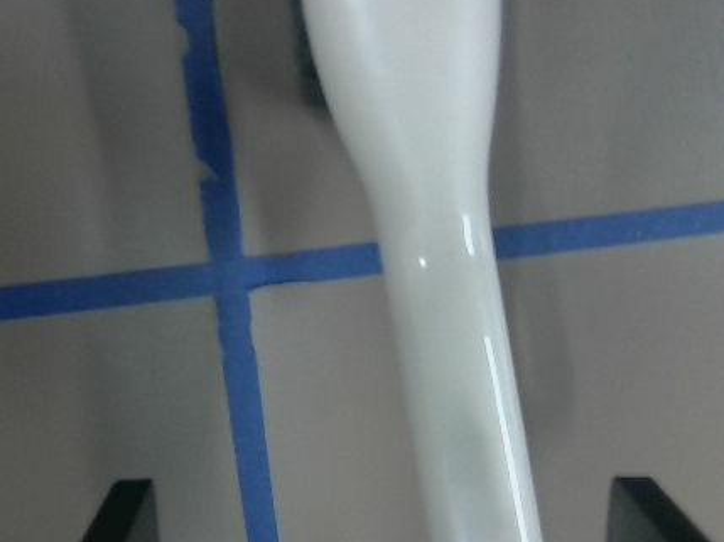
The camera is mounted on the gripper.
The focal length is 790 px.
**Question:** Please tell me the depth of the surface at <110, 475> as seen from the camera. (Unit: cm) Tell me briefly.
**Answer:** The surface at <110, 475> sits about 23.2 centimetres away.

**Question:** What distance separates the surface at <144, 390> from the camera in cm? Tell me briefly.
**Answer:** Around 22.5 centimetres.

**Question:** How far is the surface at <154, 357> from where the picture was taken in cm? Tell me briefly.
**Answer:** Looks like 22.2 centimetres.

